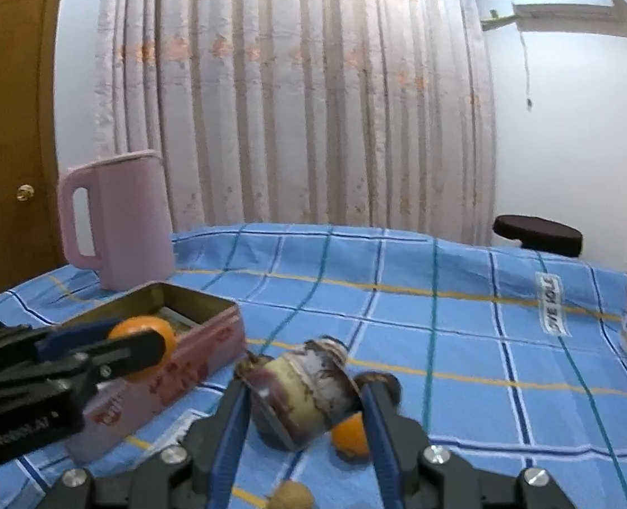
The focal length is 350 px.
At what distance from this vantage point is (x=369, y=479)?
0.170 m

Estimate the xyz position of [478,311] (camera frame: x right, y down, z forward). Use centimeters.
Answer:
(19.5, 6.1, 36.7)

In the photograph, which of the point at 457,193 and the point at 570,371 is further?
the point at 457,193

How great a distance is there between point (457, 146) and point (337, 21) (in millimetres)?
1116

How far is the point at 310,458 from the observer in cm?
18.8

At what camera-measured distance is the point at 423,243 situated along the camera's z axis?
1.477ft

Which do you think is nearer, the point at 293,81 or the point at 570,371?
the point at 570,371

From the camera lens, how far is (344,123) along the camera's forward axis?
1.466m

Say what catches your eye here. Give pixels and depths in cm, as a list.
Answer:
- walnut-like fruit (291, 505): 13.6 cm

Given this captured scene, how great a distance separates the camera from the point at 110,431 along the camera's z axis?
0.188 metres

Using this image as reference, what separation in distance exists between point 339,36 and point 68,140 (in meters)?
1.183

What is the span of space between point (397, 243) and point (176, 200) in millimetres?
903

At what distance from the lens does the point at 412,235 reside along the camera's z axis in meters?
0.475

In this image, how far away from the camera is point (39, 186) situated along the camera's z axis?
88.0 centimetres

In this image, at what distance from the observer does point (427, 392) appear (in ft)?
0.804

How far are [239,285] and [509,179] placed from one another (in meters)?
2.480

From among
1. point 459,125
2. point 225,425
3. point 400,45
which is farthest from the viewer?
point 459,125

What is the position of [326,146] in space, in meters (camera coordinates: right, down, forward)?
(0.059, -0.480, 1.464)
